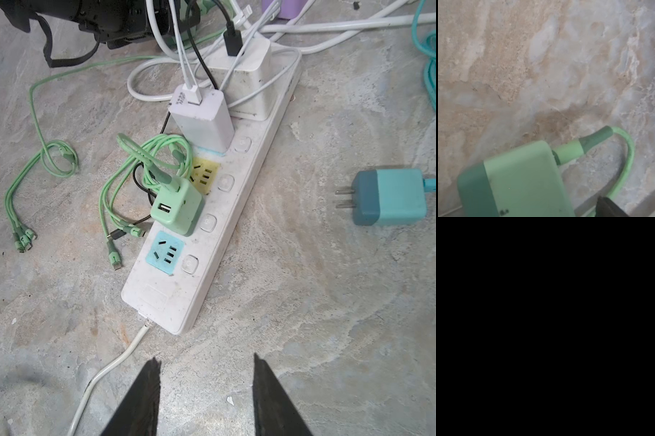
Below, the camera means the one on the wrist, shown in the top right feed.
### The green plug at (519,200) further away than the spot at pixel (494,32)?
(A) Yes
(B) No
B

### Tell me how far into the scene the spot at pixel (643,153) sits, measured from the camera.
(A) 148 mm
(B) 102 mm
A

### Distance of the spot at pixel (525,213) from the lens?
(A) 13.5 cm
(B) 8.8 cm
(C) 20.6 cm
B

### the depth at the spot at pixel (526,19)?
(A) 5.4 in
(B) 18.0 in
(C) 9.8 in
A

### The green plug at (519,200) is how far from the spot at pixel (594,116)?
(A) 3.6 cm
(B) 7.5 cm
B

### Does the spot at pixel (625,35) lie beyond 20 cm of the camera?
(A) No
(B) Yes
A

